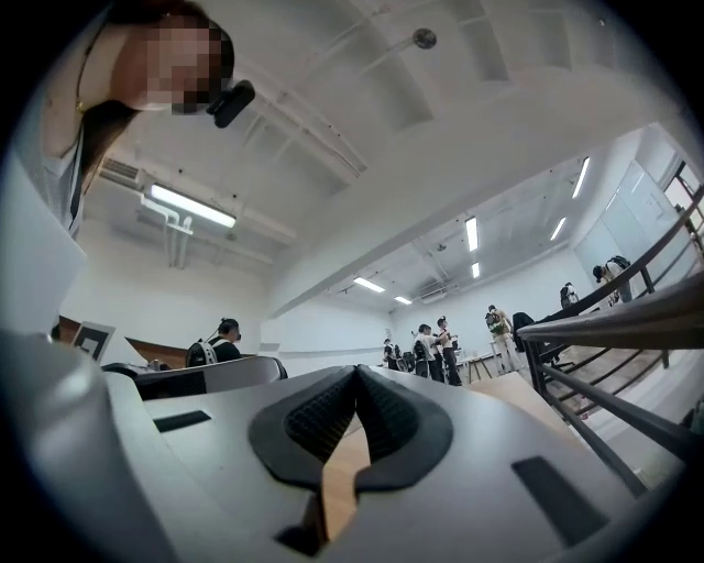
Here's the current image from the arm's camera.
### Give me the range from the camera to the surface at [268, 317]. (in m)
3.352 meters

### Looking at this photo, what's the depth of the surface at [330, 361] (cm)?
430.9 centimeters

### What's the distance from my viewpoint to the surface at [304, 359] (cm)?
373.8 centimeters

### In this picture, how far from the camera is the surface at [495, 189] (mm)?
1201 millimeters

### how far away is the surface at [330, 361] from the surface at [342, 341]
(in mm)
743 millimeters

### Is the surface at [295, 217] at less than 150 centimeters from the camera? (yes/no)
no

